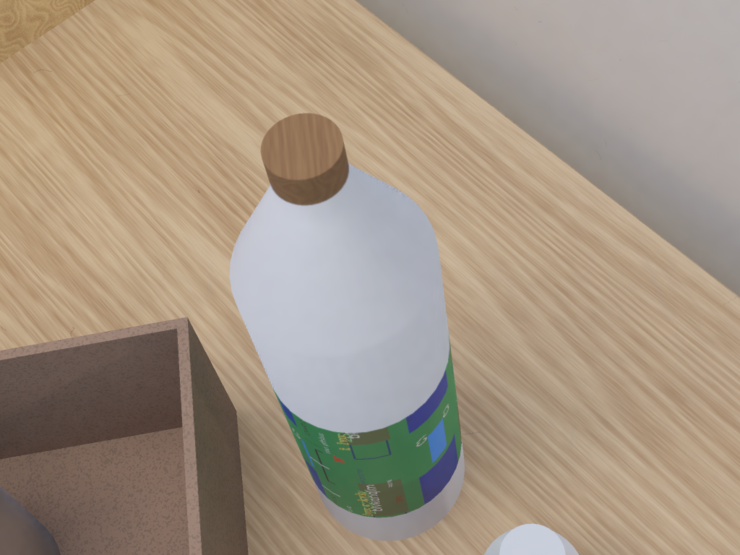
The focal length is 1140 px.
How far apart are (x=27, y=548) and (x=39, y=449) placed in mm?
95

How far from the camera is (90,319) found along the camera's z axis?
0.751 metres

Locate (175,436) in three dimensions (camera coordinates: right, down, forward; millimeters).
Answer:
(-118, 97, 697)

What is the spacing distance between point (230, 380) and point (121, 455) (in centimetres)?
8.0

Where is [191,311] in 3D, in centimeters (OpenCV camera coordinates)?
(-11.7, 2.2, 74.6)

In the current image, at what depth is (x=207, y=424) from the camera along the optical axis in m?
0.605

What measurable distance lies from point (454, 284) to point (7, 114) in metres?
0.368

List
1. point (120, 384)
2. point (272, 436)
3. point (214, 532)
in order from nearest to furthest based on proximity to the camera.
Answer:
1. point (214, 532)
2. point (120, 384)
3. point (272, 436)

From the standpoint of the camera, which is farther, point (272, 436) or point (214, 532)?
point (272, 436)

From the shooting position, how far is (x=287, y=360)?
1.536 ft

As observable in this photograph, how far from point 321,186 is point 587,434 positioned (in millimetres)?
325

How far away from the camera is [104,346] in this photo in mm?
605

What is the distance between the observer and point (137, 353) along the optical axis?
2.022ft

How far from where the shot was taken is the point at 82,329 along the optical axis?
74.8 cm

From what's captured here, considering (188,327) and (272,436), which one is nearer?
(188,327)

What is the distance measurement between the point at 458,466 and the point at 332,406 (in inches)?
6.29

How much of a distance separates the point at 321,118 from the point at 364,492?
240mm

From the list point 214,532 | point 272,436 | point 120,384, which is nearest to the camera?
point 214,532

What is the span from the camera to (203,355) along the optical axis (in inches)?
24.72

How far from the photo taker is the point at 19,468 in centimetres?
69.8

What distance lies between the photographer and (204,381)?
2.023 feet

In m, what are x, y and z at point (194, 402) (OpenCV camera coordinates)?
(-0.089, 0.064, 0.579)
